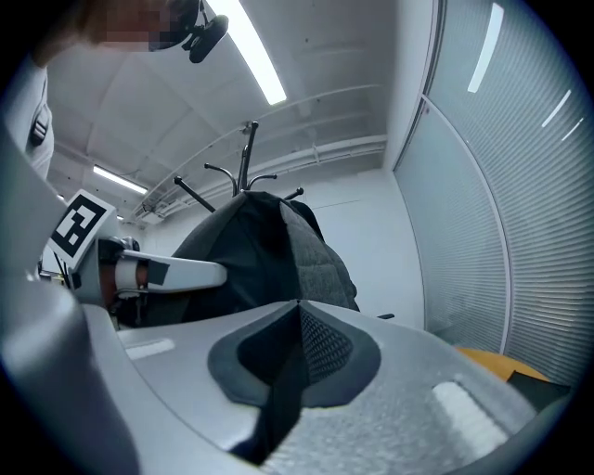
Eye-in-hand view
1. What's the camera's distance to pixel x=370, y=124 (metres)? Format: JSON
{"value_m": 1.682}
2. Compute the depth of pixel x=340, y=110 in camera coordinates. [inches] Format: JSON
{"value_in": 65.0}
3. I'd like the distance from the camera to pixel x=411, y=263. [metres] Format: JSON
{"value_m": 1.364}
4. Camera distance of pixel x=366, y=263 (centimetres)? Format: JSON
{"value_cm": 163.3}
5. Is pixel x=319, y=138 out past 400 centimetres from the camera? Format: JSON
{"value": false}
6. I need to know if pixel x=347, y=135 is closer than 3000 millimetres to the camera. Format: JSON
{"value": true}
